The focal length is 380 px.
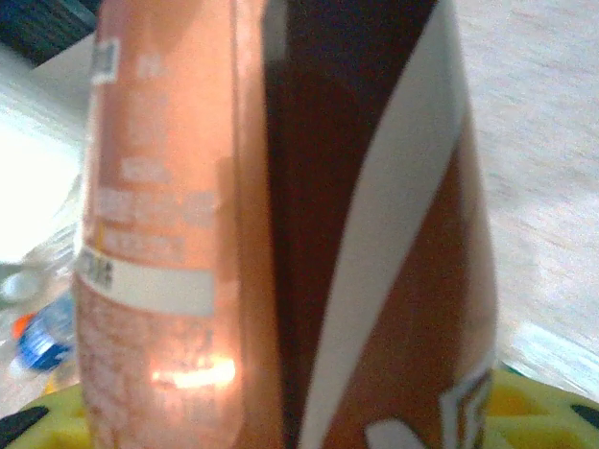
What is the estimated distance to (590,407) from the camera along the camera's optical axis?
68mm

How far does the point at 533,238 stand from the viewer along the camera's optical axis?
0.24 m

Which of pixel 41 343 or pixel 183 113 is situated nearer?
pixel 183 113

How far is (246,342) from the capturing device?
0.177 feet

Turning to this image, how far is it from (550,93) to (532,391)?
26.1 cm

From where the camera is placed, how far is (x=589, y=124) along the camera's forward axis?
24.7 cm

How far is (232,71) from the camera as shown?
0.05m

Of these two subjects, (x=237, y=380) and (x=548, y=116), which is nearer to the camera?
(x=237, y=380)

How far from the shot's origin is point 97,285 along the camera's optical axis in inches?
2.43

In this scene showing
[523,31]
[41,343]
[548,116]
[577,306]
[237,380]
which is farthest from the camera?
[41,343]

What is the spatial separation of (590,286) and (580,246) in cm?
2.5

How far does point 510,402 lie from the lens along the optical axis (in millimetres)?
74

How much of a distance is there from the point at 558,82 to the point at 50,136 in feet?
1.50

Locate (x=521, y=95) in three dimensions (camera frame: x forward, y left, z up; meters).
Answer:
(0.271, -0.162, 0.094)

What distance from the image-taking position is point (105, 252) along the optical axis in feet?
0.20

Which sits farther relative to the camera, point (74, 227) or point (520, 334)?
point (74, 227)

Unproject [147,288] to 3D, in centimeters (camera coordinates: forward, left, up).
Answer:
(5.6, 2.3, -1.0)

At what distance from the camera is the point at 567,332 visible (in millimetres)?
224

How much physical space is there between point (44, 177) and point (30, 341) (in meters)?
0.16

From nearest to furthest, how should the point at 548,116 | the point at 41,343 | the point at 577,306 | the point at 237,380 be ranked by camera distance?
the point at 237,380 < the point at 577,306 < the point at 548,116 < the point at 41,343

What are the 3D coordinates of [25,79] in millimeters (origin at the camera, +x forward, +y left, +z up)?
(378, 278, 147)

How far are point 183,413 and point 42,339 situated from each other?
0.38 meters

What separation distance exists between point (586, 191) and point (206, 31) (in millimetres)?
270
